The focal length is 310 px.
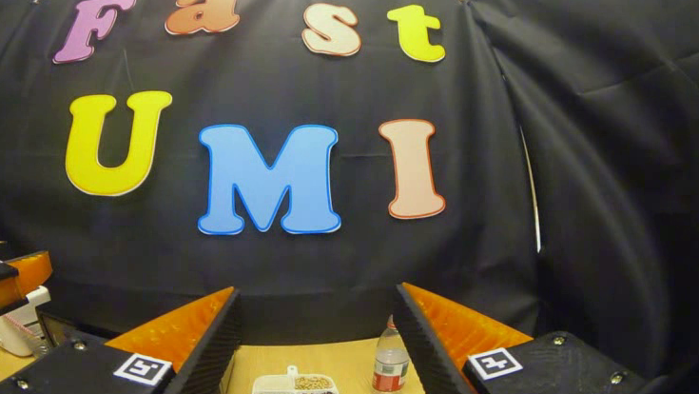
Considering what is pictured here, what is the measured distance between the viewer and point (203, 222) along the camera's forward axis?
63.3cm

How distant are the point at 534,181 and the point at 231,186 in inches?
33.64

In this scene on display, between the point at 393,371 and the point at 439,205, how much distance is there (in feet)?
1.65

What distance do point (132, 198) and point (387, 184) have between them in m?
0.62

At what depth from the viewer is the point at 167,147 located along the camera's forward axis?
615 mm

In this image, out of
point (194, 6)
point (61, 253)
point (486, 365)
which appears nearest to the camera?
point (486, 365)

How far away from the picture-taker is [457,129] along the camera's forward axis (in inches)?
32.95

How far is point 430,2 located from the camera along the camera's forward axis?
0.88 m

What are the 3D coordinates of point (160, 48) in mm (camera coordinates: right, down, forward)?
(-503, -447, 612)

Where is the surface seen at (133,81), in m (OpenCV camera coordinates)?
(-0.552, -0.327, 0.588)

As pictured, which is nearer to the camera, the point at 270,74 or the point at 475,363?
the point at 475,363

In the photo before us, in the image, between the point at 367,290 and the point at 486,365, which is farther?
the point at 367,290

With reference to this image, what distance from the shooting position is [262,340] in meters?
0.67

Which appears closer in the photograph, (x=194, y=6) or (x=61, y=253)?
(x=61, y=253)

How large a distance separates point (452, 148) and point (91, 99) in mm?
1010

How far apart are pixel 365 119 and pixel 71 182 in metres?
0.79

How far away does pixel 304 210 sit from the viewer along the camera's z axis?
0.70 meters

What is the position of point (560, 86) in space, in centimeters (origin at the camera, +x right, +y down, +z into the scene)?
(64.2, -33.9, 68.8)

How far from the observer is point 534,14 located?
687mm

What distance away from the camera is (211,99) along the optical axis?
65.0cm

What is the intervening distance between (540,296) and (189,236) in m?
1.01

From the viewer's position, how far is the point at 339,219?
718mm

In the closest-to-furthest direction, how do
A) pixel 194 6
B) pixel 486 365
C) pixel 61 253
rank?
pixel 486 365 → pixel 61 253 → pixel 194 6
